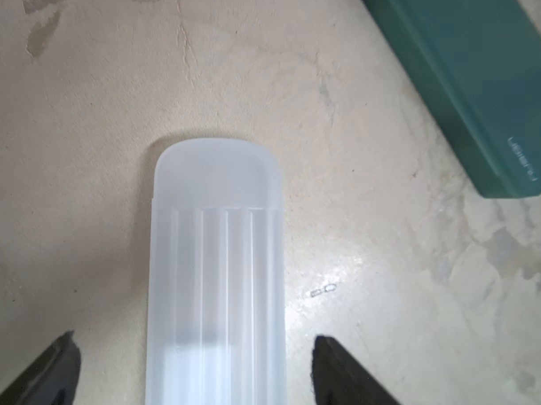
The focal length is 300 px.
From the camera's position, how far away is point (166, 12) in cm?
17.5

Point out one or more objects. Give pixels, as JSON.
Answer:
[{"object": "frosted clear case", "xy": [215, 293]}]

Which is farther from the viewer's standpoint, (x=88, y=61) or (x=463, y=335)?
(x=463, y=335)

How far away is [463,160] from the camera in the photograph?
228 mm

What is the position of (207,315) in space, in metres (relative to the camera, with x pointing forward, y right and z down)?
(0.173, -0.038, 0.061)

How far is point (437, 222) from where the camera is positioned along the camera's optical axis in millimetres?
223

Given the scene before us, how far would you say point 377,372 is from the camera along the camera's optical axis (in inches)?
8.00

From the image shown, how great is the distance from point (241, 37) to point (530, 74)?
18.3 cm

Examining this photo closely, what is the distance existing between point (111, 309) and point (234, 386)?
82 millimetres

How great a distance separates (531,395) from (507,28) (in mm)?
214

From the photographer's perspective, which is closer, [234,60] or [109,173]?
[109,173]

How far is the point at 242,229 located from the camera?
0.18 metres

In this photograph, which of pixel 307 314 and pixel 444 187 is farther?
pixel 444 187

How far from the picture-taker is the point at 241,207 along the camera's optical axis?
183mm

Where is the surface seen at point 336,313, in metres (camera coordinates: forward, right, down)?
(0.198, 0.036, 0.062)

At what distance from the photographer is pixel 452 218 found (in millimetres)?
227

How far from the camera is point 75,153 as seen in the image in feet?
0.50
